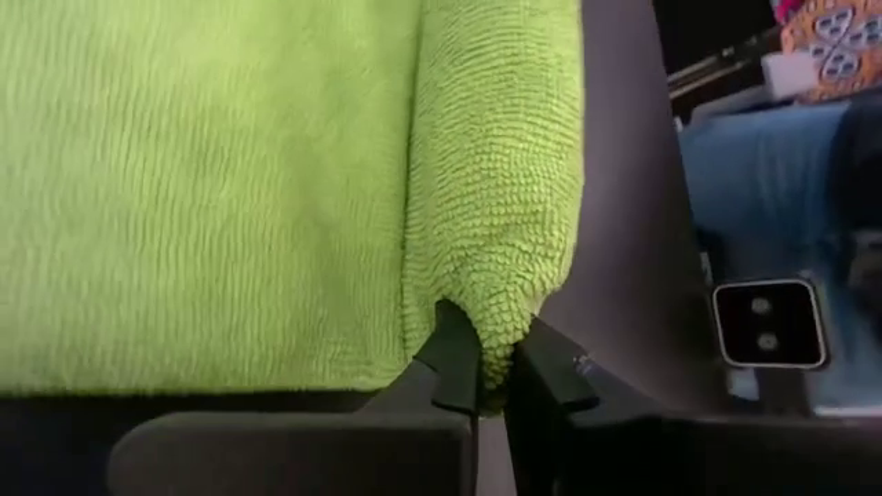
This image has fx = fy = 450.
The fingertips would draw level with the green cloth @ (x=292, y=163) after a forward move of 2.7 cm.
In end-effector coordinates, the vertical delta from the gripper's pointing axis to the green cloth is 3.6 cm up.
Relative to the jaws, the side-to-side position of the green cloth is 5.2 cm left.
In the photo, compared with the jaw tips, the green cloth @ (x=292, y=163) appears higher.
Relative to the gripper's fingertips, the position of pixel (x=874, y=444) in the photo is lower.
